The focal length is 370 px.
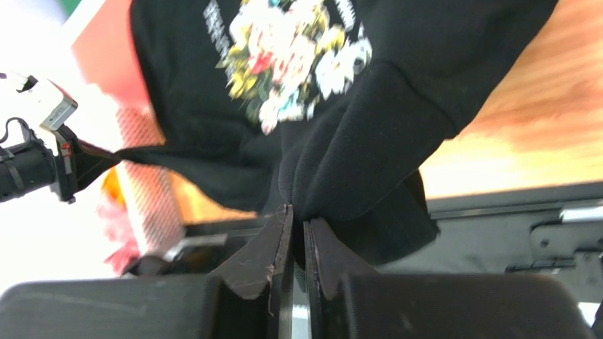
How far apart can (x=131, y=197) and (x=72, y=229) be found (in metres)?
0.243

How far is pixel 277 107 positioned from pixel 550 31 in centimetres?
30.8

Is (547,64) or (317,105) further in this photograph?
(317,105)

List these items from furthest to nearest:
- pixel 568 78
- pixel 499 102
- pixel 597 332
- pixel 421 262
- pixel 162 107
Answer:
pixel 162 107 > pixel 421 262 > pixel 499 102 > pixel 568 78 > pixel 597 332

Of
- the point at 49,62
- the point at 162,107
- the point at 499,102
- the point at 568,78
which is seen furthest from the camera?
the point at 49,62

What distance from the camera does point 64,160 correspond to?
423 millimetres

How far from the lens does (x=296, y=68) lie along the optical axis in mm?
463

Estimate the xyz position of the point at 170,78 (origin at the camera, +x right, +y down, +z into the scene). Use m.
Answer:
(-0.223, -0.154, 0.627)

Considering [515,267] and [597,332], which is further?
[515,267]

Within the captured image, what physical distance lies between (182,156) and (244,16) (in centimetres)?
21.8

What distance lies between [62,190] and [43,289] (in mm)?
487

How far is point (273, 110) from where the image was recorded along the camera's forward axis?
50.1cm

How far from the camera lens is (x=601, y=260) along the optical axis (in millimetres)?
292

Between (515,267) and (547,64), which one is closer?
(547,64)

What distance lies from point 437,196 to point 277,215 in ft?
0.937

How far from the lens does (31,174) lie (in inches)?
16.22

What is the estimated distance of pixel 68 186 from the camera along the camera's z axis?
0.445 m

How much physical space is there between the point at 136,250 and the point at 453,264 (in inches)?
21.35

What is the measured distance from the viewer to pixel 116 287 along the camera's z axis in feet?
0.113

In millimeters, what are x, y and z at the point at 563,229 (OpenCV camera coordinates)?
(221, 51, 308)

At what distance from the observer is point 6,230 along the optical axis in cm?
68.0

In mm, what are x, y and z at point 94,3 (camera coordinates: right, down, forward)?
(-395, -316, 702)

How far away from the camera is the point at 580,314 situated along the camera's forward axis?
0.108 feet
